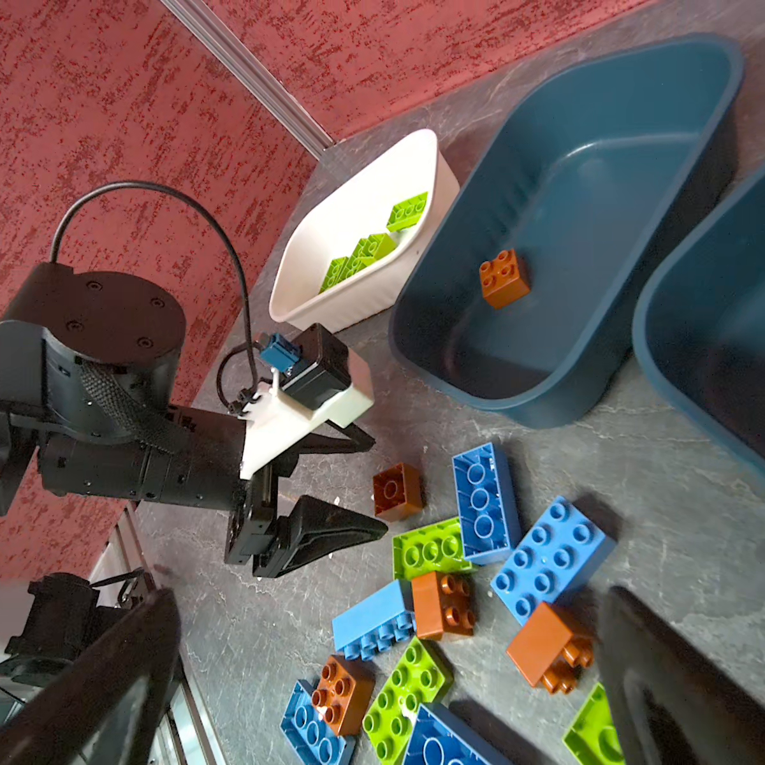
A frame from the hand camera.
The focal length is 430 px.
please estimate depth for the blue brick located at (556,559)
[cm] Round it. Don't use digits. Answer: Twenty-three centimetres.
Estimate the orange-brown lego located at (552,646)'s real width, not how big it looks in the image. [cm] Round it. Don't use digits. Answer: Four centimetres.
Which of the two, the orange-brown lego located at (552,646) or the blue lego located at (378,623), is further from the camera? Answer: The blue lego.
length the blue brick located at (556,559) please
[cm] Round it. Don't use digits. Answer: Six centimetres.
